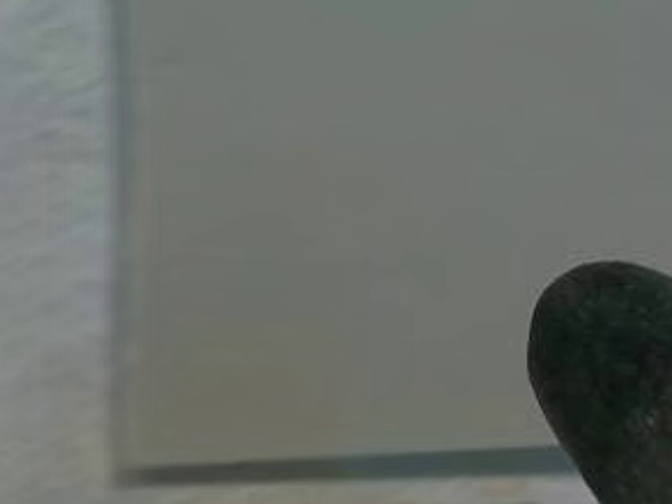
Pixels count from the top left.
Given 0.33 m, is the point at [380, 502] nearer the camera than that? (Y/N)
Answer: Y
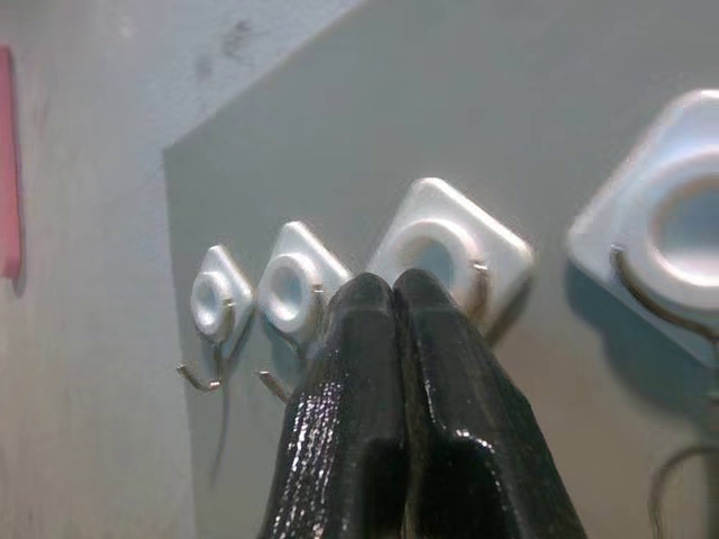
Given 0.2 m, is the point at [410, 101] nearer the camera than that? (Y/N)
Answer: Y
